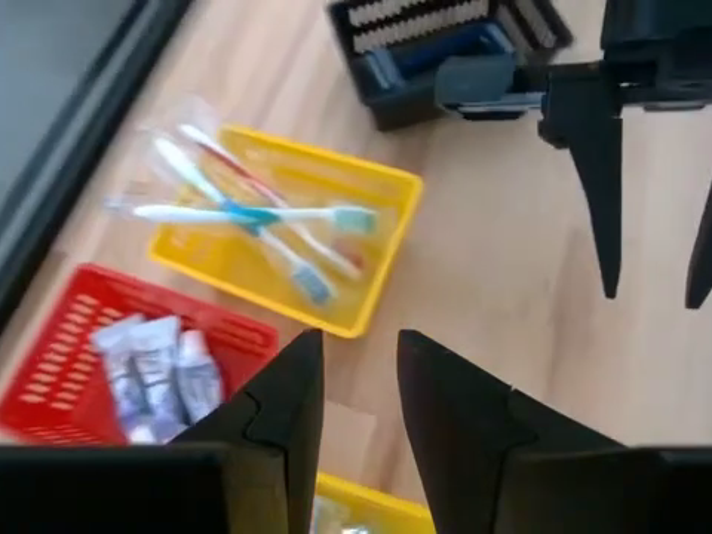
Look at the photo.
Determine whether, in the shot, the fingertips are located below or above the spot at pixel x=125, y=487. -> In the shot, the fingertips are above the spot at pixel x=125, y=487.
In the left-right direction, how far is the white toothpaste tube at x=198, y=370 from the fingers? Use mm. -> Maybe 90 millimeters left.
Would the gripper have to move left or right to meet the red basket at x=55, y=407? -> From what I can see, left.
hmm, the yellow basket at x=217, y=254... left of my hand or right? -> Hmm, left.
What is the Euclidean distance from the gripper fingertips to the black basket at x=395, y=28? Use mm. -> Distance is 376 millimeters.
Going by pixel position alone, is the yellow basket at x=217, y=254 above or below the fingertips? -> The yellow basket at x=217, y=254 appears above the fingertips in the camera image.
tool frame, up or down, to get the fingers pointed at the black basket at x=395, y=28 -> For pointing at the black basket at x=395, y=28, the required vertical shift in the gripper frame is up.
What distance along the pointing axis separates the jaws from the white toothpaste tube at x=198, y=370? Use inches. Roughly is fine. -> Looks like 7 inches.
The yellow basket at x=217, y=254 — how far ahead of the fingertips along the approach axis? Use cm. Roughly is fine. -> Around 24 centimeters forward.
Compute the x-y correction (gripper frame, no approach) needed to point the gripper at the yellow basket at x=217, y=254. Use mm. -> The gripper should go 87 millimeters left and 55 millimeters down.
